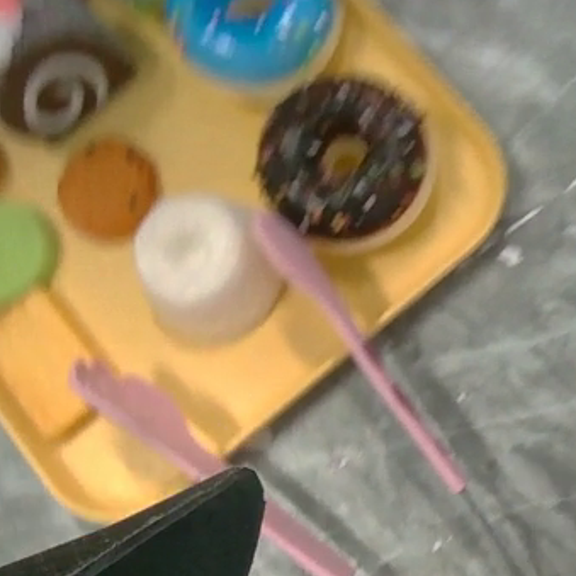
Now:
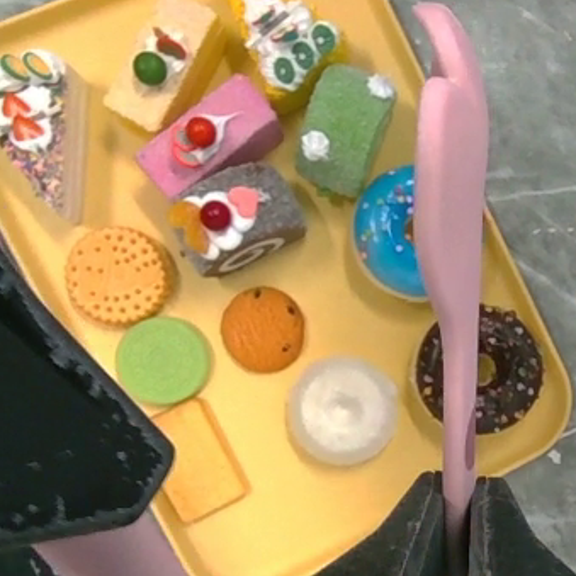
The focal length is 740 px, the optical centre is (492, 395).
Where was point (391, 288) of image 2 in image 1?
[227, 80]
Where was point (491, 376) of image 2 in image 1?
[381, 156]
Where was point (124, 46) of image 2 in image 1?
out of view
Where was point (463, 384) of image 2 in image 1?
moved
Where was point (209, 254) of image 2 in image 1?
out of view
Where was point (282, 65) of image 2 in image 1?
out of view
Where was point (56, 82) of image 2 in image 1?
out of view
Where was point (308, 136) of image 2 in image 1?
out of view
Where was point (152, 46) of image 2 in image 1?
out of view
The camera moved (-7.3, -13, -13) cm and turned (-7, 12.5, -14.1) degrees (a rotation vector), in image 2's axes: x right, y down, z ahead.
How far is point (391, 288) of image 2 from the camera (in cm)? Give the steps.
In image 1: (227, 80)
Lens distortion: small
With the camera's turn undone = (227, 80) rotated by (7, -12.5, 14.1) degrees = (117, -162)
Disparity in y = -162 − 288 = -450 px
Pixels from centre = -162 − 395 = -557 px
Depth = (focal length × move down − pixels from centre × move ahead) ÷ disparity = (740 × (-13) − (-557) × (-13)) ÷ (-450) = (-9620 − 7241) ÷ (-450) = -16861 ÷ (-450) = 37.5 cm
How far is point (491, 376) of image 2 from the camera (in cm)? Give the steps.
In image 1: (381, 156)
Lens distortion: small
With the camera's turn undone = (381, 156) rotated by (7, -12.5, 14.1) degrees = (280, -7)
Disparity in y = -7 − 376 = -383 px
Pixels from centre = -7 − 395 = -402 px
Depth = (focal length × move down − pixels from centre × move ahead) ÷ disparity = (740 × (-13) − (-402) × (-13)) ÷ (-383) = (-9620 − 5226) ÷ (-383) = -14846 ÷ (-383) = 38.8 cm
